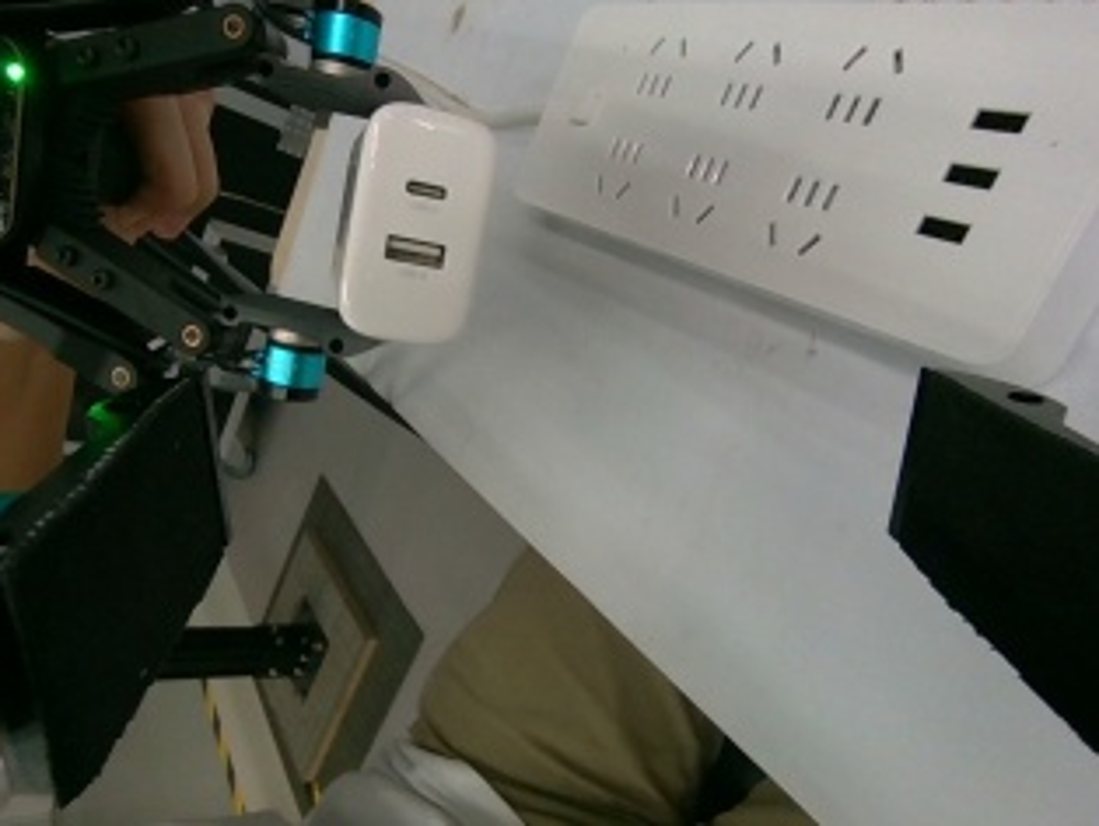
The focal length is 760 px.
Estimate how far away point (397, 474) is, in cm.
172.9
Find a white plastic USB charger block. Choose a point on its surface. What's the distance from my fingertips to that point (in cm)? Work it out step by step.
Where the fingertips would meet: at (542, 449), depth ≈ 11.2 cm
White plastic USB charger block: at (418, 190), depth ≈ 15.3 cm
Forward = object depth − fingertip depth = 15.3 − 11.2 = 4.1 cm
Right of the fingertips ≈ -2.2 cm
Down from the fingertips ≈ -5.0 cm
Straight-line distance = √(forward² + right² + down²) = √(4.1² + (-2.2)² + (-5.0)²) = 6.8 cm
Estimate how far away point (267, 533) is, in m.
2.216
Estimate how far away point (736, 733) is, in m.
0.238
